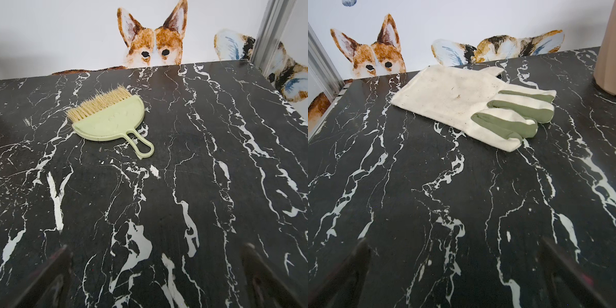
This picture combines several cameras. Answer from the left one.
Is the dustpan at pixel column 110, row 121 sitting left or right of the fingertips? Left.
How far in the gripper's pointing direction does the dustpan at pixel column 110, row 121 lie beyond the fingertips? 199 mm.
